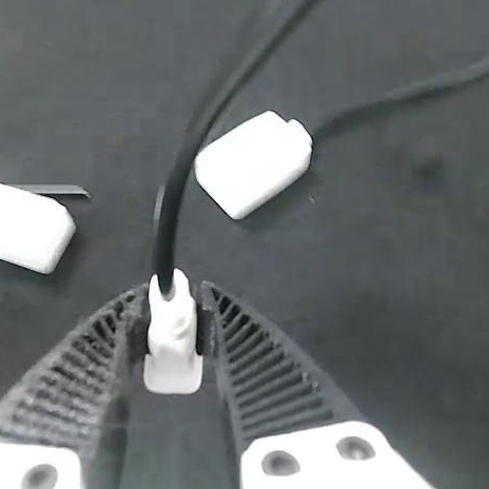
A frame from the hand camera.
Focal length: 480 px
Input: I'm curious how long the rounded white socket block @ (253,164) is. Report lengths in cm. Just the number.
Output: 5.6
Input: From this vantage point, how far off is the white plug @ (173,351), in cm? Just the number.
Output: 12.1
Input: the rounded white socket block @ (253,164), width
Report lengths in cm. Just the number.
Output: 3.7
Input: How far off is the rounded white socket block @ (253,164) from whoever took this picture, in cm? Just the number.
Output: 22.1
